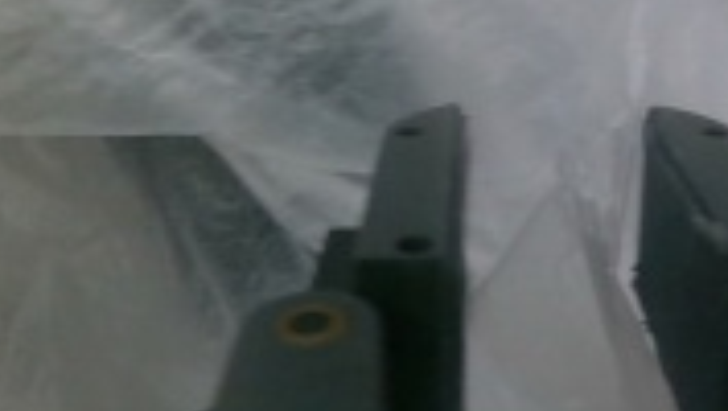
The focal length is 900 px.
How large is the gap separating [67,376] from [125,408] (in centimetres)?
1.4

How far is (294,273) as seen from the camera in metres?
0.177

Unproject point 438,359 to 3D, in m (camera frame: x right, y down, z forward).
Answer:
(0.007, 0.013, 0.079)

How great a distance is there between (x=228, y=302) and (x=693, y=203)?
4.36 inches

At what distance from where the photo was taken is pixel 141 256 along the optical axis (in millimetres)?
181

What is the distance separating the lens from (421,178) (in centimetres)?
9.1

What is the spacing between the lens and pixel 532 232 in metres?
0.174

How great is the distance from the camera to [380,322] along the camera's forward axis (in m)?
0.072

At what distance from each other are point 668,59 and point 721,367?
0.448ft

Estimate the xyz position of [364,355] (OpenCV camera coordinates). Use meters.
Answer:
(0.000, 0.011, 0.068)

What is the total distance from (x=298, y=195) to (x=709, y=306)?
0.099 metres

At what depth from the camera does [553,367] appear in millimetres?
158

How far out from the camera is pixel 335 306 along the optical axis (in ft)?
0.242

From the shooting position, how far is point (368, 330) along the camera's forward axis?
0.231ft

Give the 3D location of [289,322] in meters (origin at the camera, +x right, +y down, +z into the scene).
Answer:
(-0.005, 0.009, 0.072)

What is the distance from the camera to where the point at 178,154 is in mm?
191
